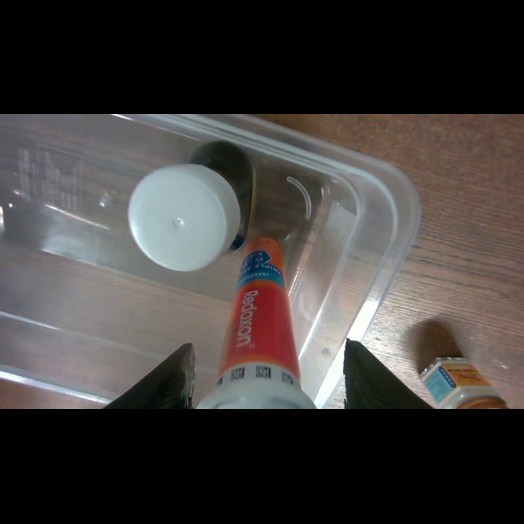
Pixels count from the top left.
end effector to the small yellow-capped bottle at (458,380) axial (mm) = 71
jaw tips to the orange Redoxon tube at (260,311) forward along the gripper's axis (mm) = 10
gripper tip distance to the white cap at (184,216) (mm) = 56
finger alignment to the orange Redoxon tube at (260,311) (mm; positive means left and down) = [0, -13]
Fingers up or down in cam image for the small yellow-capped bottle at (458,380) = down
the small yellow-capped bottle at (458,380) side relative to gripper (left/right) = right
